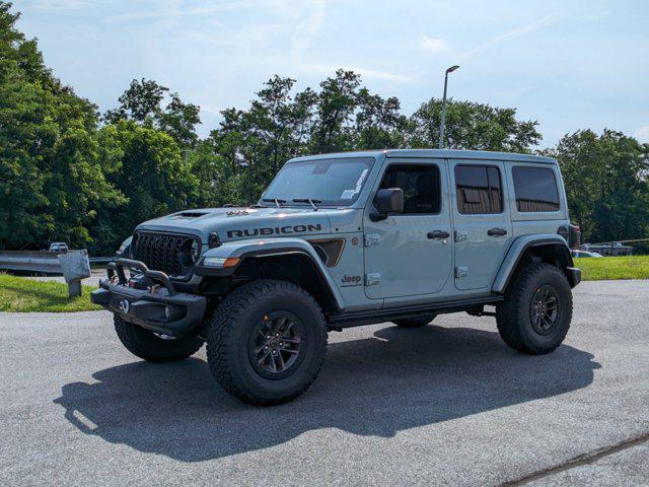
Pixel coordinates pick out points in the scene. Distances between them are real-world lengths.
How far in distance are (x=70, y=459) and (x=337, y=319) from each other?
7.78 feet

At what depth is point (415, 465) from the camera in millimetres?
3822

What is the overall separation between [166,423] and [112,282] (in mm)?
1766

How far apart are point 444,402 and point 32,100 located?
25.1 m

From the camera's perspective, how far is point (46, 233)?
2716cm

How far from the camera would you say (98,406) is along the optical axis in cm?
497

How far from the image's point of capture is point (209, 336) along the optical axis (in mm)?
4863

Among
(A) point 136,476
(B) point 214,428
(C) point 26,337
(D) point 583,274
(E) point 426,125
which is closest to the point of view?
(A) point 136,476

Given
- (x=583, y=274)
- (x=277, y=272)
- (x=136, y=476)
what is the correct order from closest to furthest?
(x=136, y=476), (x=277, y=272), (x=583, y=274)

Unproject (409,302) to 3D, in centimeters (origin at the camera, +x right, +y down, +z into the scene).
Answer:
(75, 53, 588)

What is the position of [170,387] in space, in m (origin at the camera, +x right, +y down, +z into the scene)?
(-1.28, 1.20, 5.54)

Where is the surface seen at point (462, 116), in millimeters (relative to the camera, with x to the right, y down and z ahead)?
(11105, -10210, 53156)

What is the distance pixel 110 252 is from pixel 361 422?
3280 centimetres

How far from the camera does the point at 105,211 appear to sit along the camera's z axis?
117 feet

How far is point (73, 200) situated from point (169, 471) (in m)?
25.6

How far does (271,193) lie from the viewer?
21.7 ft

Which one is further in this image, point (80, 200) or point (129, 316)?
point (80, 200)

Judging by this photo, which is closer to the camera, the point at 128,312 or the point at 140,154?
the point at 128,312

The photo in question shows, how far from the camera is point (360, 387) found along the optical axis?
5.59 meters

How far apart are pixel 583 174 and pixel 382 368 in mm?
68743

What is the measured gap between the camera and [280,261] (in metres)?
5.32

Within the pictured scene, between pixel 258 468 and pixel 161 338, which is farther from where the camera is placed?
pixel 161 338

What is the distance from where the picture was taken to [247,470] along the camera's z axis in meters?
3.74
